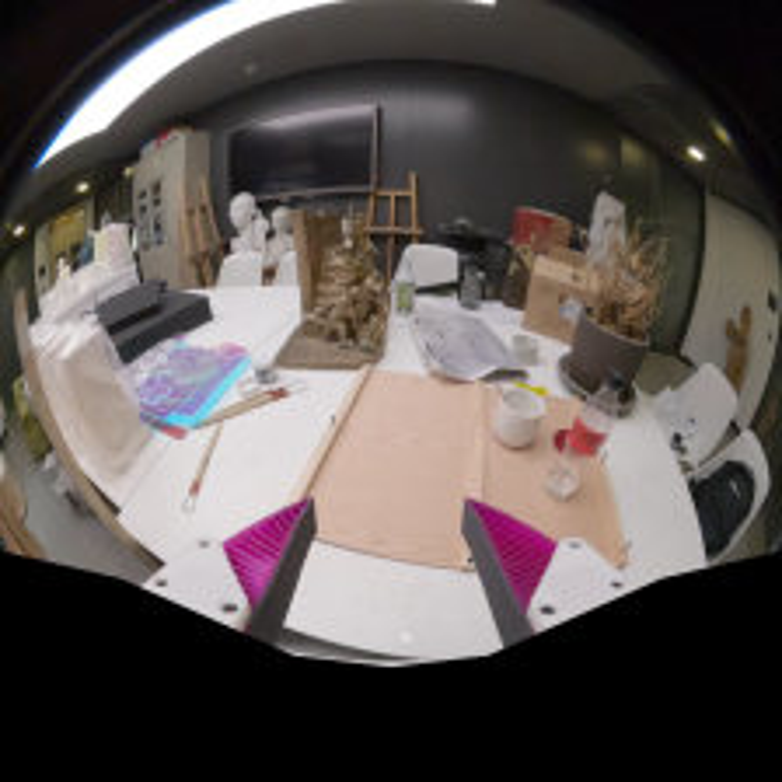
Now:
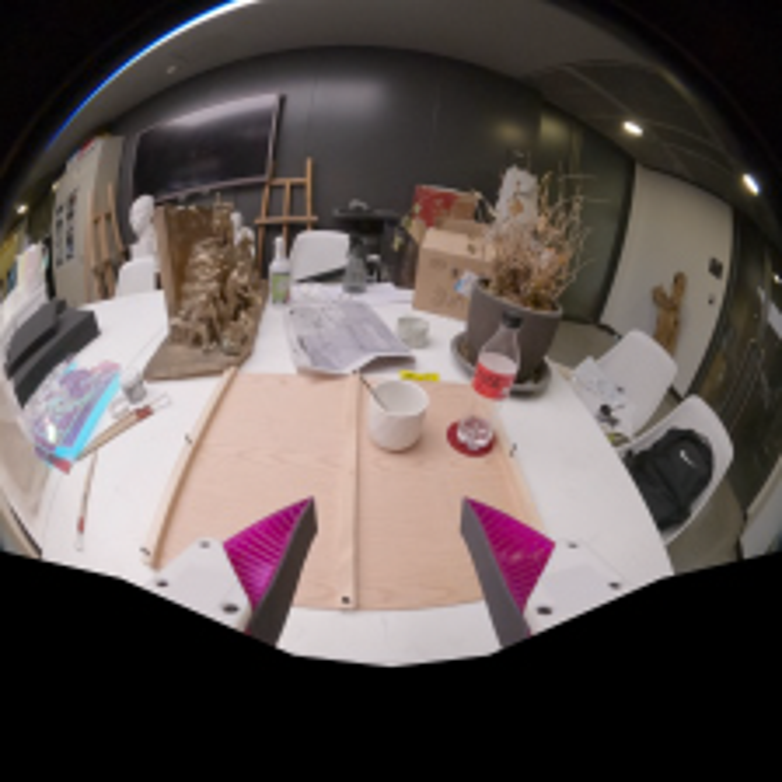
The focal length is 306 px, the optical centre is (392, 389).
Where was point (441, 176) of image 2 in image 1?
[538, 198]
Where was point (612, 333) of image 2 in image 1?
[690, 364]
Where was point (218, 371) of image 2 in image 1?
[354, 366]
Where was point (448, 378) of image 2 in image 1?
[554, 393]
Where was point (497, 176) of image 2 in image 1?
[589, 203]
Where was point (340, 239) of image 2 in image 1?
[448, 254]
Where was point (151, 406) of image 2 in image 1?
[287, 389]
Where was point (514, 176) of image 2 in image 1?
[604, 202]
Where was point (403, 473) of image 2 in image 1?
[519, 466]
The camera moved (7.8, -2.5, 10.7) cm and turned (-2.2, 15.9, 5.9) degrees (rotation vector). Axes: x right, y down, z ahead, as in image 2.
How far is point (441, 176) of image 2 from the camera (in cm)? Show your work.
In image 1: (538, 198)
Lens distortion: too large to triangulate
Depth by eye ≈ 205.5 cm
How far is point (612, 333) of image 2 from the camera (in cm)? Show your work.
In image 1: (690, 364)
Lens distortion: too large to triangulate
Depth by eye ≈ 357.9 cm
